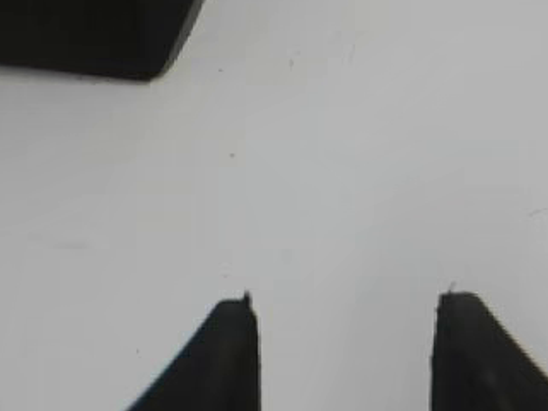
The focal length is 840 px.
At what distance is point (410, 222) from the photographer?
37.6cm

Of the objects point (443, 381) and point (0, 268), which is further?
point (0, 268)

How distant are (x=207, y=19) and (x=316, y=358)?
0.20 meters

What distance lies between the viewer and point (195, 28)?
445 mm

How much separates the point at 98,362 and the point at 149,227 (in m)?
0.06

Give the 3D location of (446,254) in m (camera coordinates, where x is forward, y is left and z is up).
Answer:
(0.366, -0.076, -0.022)

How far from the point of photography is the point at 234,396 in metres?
0.10

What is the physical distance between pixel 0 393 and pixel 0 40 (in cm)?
16.8

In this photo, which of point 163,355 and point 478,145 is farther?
point 478,145

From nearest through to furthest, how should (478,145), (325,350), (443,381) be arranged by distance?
(443,381), (325,350), (478,145)

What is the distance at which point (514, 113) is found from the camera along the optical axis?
1.344 ft

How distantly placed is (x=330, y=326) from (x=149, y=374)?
0.07m

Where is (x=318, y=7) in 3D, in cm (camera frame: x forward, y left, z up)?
(45.3, -2.4, 10.8)

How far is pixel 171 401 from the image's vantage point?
0.296 feet

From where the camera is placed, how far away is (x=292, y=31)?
44.3cm

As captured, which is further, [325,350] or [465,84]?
[465,84]

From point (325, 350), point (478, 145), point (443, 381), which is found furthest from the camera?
point (478, 145)

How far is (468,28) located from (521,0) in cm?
3.9

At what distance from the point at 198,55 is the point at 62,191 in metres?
0.10

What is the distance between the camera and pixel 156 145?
40.3 centimetres

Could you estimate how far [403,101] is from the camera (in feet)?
1.36

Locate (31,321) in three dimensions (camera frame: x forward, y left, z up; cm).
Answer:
(35.5, 9.8, -4.7)

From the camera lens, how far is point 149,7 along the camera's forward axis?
15.51 inches
